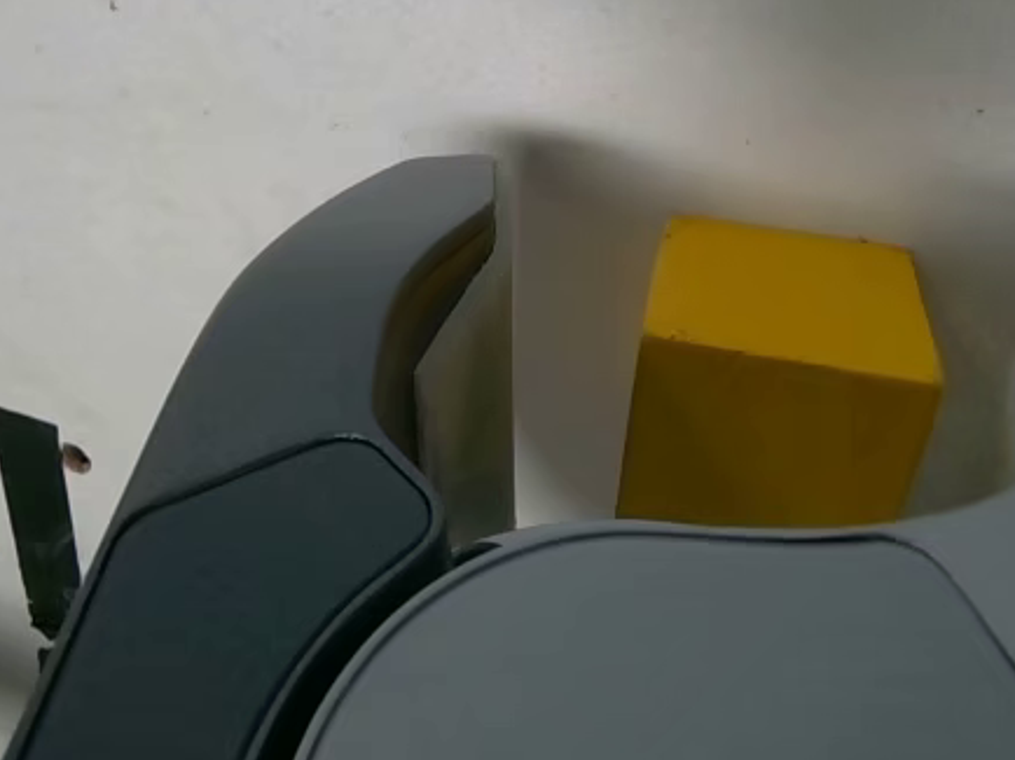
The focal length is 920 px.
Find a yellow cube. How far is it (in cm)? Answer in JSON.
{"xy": [789, 375], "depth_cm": 11.3}
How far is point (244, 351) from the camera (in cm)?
8.6
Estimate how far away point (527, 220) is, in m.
0.158
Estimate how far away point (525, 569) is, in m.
0.062
